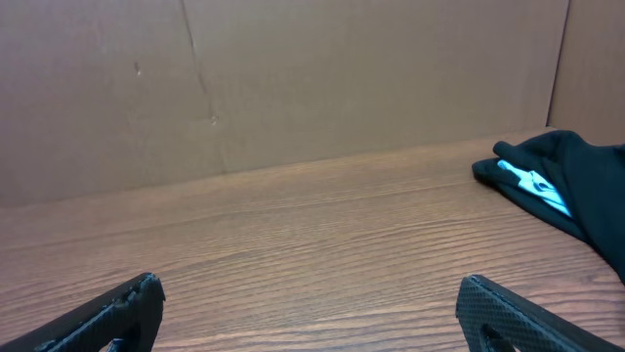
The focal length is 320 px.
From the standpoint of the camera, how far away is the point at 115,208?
1.825 ft

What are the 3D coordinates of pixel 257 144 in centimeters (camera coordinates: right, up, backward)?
(-10.1, 5.9, -61.4)

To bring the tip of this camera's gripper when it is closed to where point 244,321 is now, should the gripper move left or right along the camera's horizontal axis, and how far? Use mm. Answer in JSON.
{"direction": "left", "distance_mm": 63}

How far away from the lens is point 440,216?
41.7 cm

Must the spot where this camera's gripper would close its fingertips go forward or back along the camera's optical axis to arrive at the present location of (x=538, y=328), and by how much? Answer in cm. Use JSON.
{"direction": "back", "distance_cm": 3.2}

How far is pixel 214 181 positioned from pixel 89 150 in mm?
238

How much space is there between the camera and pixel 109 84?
540mm

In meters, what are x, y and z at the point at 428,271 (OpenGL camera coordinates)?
(0.126, -0.102, -0.335)

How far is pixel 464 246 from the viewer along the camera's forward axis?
0.362 m

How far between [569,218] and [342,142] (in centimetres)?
37.2

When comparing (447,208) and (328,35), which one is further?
(328,35)

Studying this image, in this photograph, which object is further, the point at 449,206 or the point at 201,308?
the point at 449,206

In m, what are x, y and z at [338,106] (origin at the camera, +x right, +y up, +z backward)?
(0.054, 0.129, -0.595)

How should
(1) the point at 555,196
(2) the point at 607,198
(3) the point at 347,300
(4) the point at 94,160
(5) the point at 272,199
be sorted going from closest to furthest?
1. (3) the point at 347,300
2. (2) the point at 607,198
3. (1) the point at 555,196
4. (5) the point at 272,199
5. (4) the point at 94,160

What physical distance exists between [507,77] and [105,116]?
2.448 ft

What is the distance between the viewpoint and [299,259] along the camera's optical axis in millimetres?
378

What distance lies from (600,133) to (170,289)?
0.723 metres

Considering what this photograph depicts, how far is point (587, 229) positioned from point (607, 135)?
1.018 ft

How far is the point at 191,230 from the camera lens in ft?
1.521

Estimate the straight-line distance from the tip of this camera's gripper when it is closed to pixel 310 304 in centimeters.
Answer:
24.0

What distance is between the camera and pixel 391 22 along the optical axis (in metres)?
0.539

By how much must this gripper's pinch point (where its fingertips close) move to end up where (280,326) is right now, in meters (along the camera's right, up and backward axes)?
(-0.027, -0.107, -0.201)

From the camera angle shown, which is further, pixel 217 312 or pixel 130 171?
pixel 130 171

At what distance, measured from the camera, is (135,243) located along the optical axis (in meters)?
0.450

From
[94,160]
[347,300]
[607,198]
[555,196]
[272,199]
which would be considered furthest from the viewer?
[94,160]

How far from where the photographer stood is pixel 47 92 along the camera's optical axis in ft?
1.759

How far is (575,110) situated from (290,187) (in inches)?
21.54
